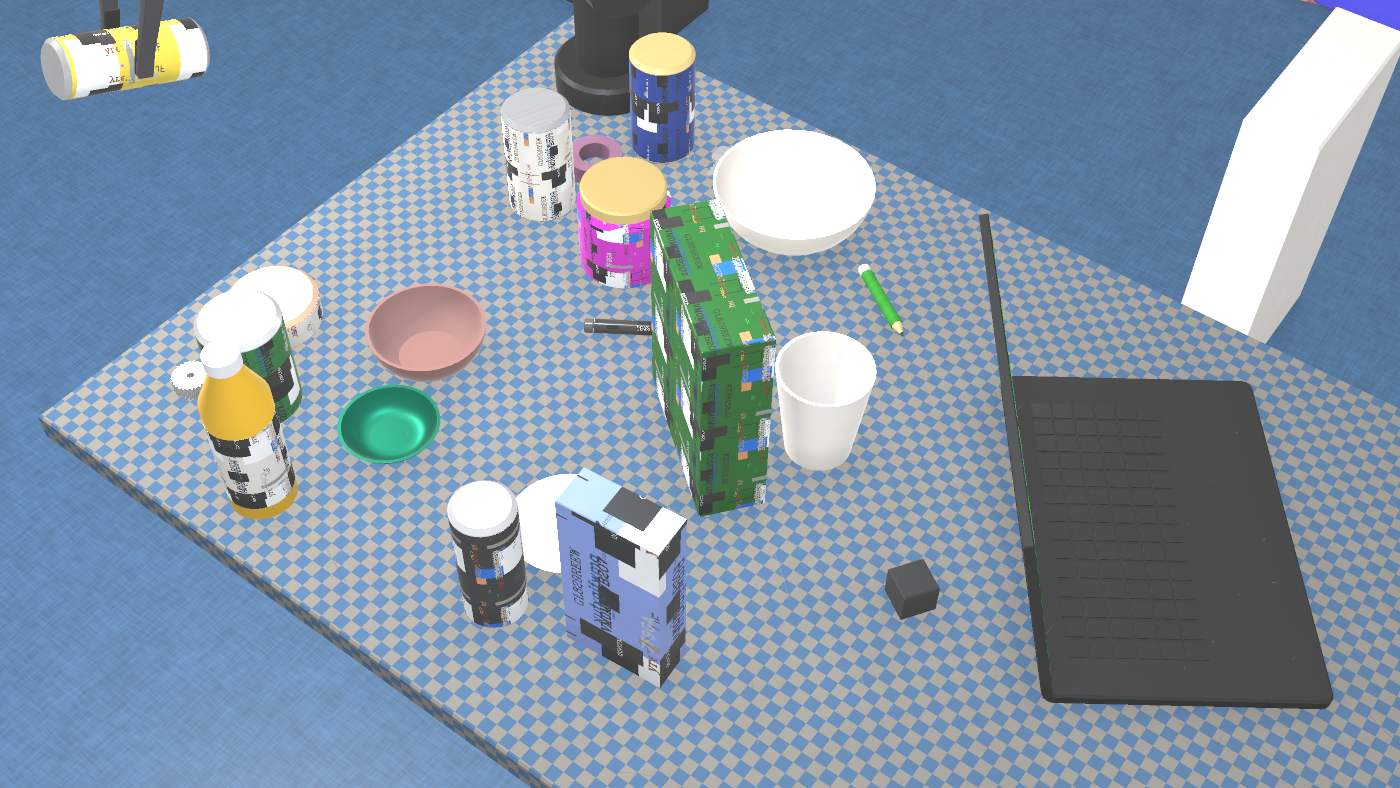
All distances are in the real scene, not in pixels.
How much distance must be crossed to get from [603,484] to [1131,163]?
86.11 inches

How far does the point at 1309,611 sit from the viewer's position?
1324 millimetres

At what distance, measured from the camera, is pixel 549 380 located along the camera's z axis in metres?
1.492

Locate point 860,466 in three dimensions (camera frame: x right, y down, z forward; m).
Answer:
(0.141, 0.063, 1.431)

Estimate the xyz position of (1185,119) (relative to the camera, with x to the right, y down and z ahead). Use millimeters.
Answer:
(952, -538, 3205)

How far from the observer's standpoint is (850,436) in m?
1.399

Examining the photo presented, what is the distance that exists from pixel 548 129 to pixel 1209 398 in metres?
0.656

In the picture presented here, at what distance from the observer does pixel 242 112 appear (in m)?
3.184

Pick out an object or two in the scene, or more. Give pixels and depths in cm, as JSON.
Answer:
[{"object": "cup", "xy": [822, 381], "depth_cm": 143.2}, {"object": "can", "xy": [538, 154], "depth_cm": 155.7}]

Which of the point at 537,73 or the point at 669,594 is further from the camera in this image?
the point at 537,73

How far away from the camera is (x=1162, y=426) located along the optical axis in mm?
1450

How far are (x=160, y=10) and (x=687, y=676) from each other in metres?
0.707

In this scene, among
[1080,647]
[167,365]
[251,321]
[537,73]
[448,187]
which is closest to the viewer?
[1080,647]

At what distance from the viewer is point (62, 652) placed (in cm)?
238.8

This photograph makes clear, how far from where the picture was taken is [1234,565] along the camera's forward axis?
4.439 ft

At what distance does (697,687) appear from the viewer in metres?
1.285

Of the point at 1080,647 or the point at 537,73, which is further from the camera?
the point at 537,73

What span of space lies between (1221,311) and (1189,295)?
0.055 m
